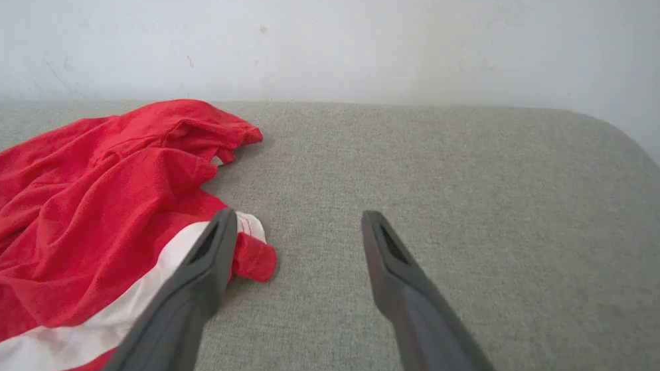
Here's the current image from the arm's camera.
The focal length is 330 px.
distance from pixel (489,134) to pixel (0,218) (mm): 445
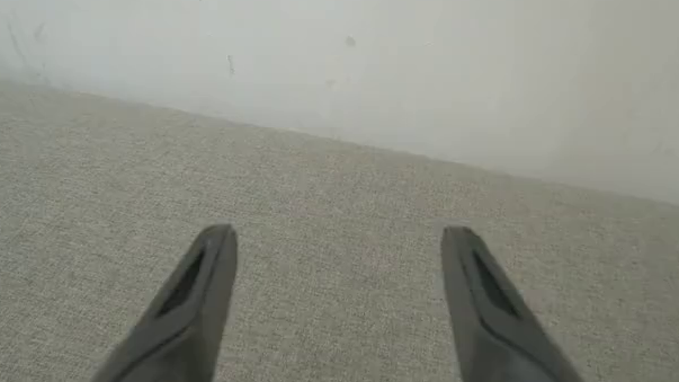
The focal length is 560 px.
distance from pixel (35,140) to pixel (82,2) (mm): 251
